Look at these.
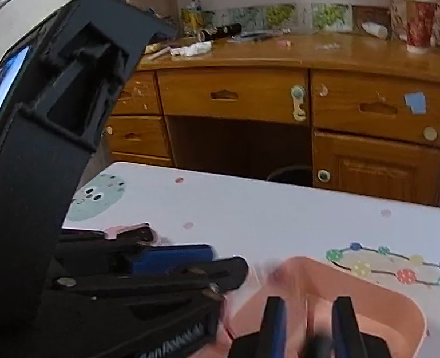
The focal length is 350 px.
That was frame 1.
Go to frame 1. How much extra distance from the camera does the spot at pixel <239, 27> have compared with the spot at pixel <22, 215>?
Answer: ~1204mm
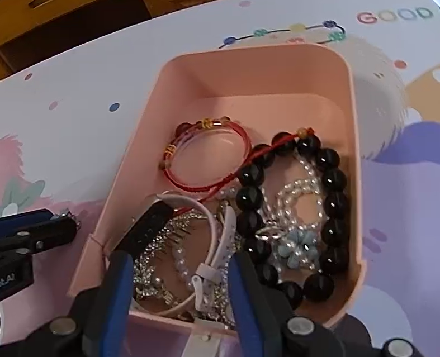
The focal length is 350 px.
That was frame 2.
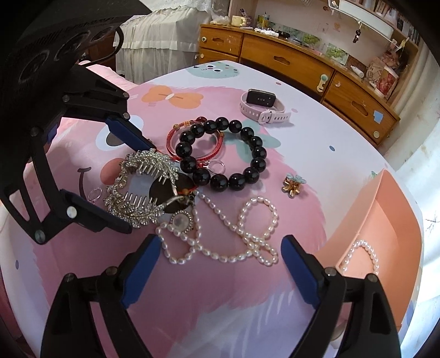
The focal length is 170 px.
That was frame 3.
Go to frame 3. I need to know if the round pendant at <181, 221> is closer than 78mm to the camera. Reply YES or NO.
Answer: NO
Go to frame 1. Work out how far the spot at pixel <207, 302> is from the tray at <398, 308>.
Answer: ~188mm
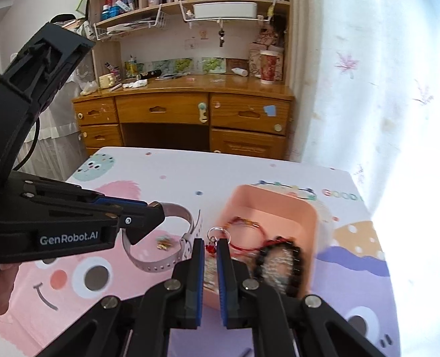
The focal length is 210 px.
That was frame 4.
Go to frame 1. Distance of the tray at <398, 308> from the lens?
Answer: ~228mm
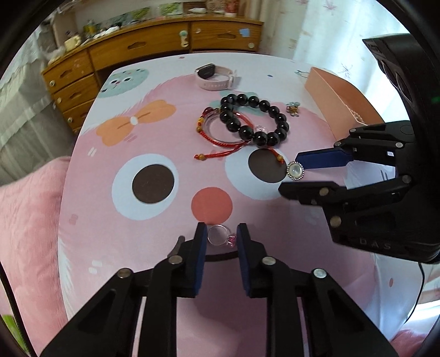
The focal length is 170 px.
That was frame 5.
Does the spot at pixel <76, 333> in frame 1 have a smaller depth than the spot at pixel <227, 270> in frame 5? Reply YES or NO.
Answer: YES
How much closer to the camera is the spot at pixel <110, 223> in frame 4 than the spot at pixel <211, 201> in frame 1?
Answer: 366mm
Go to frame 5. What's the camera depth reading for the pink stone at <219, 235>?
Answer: ~129mm
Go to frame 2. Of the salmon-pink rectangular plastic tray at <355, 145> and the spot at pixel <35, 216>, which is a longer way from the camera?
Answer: the spot at pixel <35, 216>
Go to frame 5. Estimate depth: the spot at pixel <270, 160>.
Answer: ~166mm
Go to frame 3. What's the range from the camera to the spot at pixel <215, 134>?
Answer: ~178mm
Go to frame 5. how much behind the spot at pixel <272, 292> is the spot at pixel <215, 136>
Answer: ~121mm
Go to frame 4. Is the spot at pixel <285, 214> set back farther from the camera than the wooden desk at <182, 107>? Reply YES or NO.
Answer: NO
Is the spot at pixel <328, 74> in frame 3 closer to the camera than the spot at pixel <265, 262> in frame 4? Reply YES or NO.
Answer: NO
